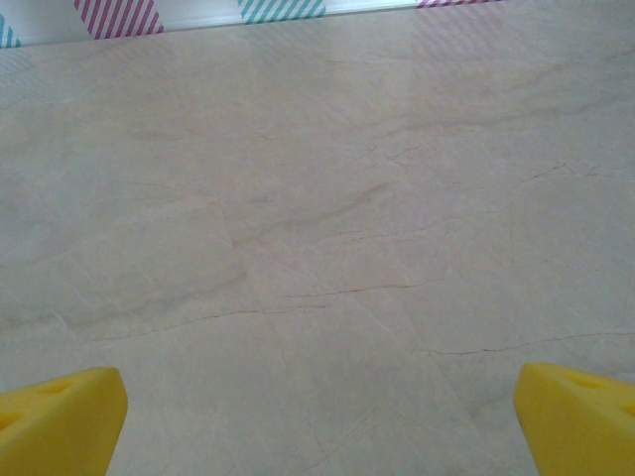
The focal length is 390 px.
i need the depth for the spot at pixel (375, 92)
11.4 inches
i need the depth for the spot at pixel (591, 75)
10.7 inches
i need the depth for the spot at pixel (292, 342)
6.8 inches
